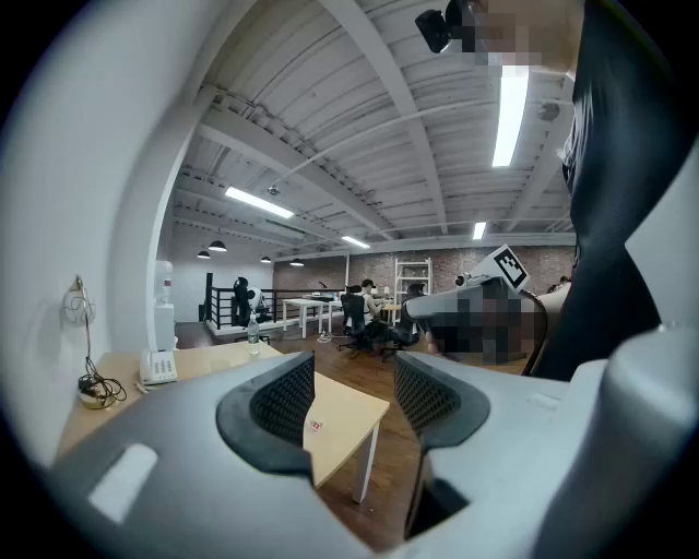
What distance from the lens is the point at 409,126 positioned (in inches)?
48.12

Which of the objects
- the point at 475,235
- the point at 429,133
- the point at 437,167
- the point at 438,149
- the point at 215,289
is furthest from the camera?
the point at 475,235

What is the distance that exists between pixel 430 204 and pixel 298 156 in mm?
2765

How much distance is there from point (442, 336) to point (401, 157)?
2632mm

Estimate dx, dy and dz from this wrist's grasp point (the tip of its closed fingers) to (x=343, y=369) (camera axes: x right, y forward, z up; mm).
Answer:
(-121, 2054, -1284)

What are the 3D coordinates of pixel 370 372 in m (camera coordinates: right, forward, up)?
(0.270, 2.097, -1.353)

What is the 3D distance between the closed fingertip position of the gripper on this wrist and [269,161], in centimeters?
238.5

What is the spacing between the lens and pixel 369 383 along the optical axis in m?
1.819

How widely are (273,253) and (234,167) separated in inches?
159.28

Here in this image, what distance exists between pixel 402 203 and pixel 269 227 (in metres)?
3.664

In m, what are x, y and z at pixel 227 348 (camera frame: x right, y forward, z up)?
(-0.761, 0.829, -0.450)

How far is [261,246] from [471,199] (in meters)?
6.535

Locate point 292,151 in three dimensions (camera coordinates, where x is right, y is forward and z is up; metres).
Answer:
(-0.804, 1.857, 1.698)

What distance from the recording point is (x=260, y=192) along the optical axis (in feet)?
9.763

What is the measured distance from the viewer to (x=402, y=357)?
10.3 centimetres

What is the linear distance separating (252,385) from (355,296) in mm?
2584

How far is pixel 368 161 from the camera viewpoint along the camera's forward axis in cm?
217.8

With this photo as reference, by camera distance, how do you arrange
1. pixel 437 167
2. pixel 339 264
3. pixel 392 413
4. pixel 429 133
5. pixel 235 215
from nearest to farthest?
pixel 392 413
pixel 429 133
pixel 437 167
pixel 235 215
pixel 339 264

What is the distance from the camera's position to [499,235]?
3.694m

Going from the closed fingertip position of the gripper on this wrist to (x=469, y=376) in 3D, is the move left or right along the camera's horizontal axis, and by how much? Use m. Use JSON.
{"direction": "right", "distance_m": 0.052}

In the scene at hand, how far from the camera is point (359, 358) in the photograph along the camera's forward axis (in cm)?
256.9

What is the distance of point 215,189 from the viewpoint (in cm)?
252.9

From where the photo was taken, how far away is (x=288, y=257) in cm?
572.4

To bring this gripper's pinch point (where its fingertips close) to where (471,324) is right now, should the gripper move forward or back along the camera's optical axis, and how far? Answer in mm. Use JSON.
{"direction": "forward", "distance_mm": 64}

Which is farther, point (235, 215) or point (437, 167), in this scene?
point (235, 215)

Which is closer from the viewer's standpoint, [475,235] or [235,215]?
[475,235]

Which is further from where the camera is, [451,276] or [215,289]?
[451,276]
